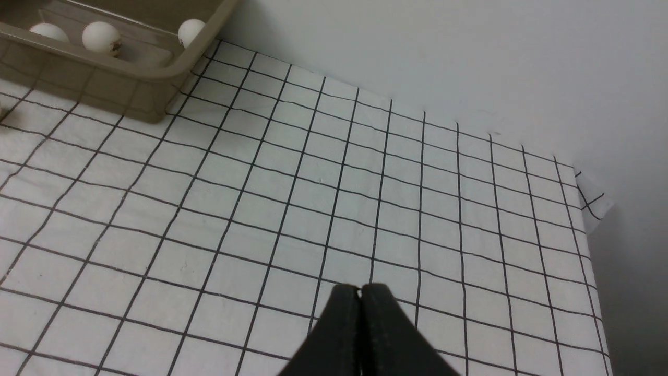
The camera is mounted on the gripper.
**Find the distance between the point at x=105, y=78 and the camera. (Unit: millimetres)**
450 millimetres

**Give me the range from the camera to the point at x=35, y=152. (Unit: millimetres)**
448 millimetres

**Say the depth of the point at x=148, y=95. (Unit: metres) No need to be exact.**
0.46 metres

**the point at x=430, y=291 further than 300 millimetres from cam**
yes

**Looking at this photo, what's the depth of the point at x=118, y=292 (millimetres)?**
381 millimetres

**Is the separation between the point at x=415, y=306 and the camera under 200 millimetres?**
no

